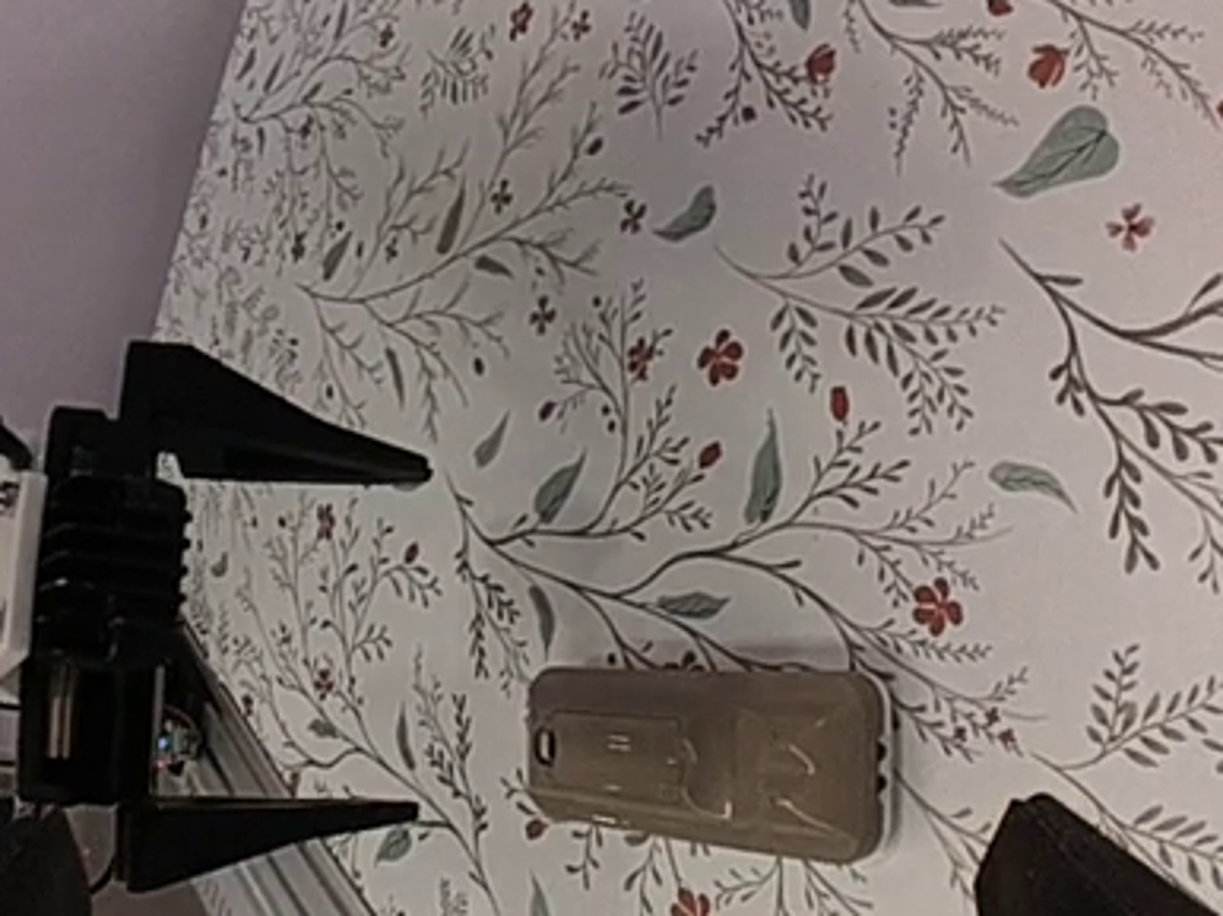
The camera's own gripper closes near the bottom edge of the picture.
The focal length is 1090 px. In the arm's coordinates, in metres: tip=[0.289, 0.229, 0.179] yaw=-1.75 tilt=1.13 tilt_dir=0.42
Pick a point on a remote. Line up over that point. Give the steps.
Remote: at (711, 755)
Spot straight below the gripper: (1146, 761)
Gap right in the picture ≈ -0.111 m
Gap up in the picture ≈ 0.014 m
Picture right, in the arm's axes = (cos(yaw), sin(yaw)) = (cos(-1.75), sin(-1.75)) = (-0.178, -0.984)
Picture up, in the arm's axes = (-sin(yaw), cos(yaw)) = (0.984, -0.178)
Move = gap right * picture right + gap up * picture up = -0.111 * (-0.178, -0.984) + 0.014 * (0.984, -0.178) = (0.034, 0.107) m
Target = tip + move = (0.289, 0.229) + (0.034, 0.107) = (0.323, 0.336) m
Distance to move = sqrt(0.034^2 + 0.107^2) = 0.112 m
Lined up already (within 0.02 m)? 0.112 >= 0.02, so no
